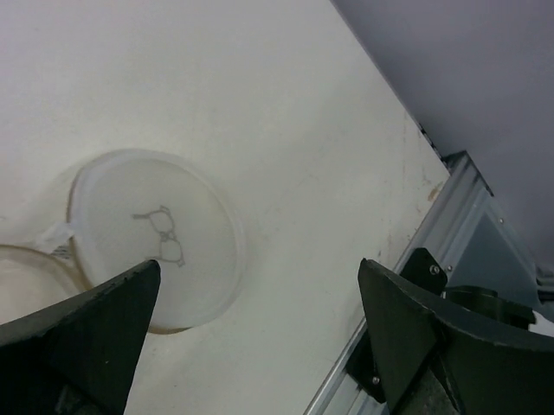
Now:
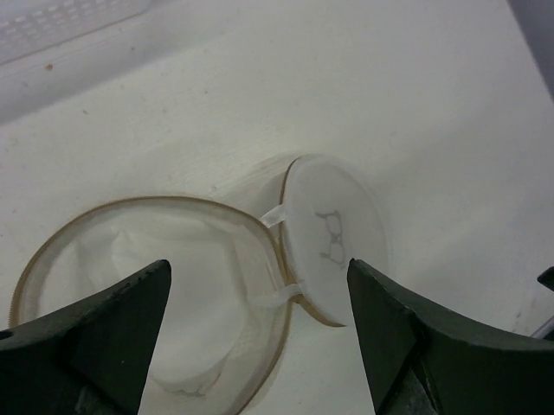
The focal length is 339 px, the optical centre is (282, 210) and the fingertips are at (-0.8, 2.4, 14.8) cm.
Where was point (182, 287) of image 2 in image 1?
out of view
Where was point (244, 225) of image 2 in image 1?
[9, 258]
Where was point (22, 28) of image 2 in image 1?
out of view
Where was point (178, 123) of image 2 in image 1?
out of view
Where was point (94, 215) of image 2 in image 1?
out of view
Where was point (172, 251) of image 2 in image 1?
out of view
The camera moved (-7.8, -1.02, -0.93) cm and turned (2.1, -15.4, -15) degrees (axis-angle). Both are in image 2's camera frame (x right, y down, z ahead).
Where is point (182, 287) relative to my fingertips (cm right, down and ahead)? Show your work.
Same point in image 1: out of view, so can't triangulate
Depth: about 22.1 cm
Right of the camera = (x - centre x) * depth / focal length = (182 - 282) * 22.1 / 339 = -6.5 cm
Down from the camera = (y - centre y) * depth / focal length = (287 - 210) * 22.1 / 339 = 5.0 cm
From the fingertips = (right, down, depth) - fingertips = (-6.5, 5.0, 22.1) - (-0.8, 2.4, 14.8) = (-5.7, 2.6, 7.3) cm
If I closed now, would that point be between the fingertips? no
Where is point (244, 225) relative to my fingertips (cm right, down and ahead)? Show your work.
Same point in image 1: (9, 258)
Lens distortion: small
With the camera's turn undone = (9, 258) rotated by (-2.1, 15.4, 15) degrees = (130, 212)
Parallax in x = 130 - 244 = -114 px
Pixels from centre = 130 - 282 = -152 px
Depth = (focal length * move right - pixels from centre * move ahead) / parallax = (339 * (-7.8) - (-152) * (-0.93)) / (-114) = (-2644.2 - 141.36) / (-114) = -2785.56 / (-114) = 24.4 cm
Right of the camera = (x - centre x) * depth / focal length = (244 - 282) * 24.4 / 339 = -2.7 cm
Down from the camera = (y - centre y) * depth / focal length = (225 - 210) * 24.4 / 339 = 1.1 cm
From the fingertips = (right, down, depth) - fingertips = (-2.7, 1.1, 24.4) - (-0.8, 2.4, 14.8) = (-1.9, -1.3, 9.6) cm
If I closed now, would that point be between the fingertips? no
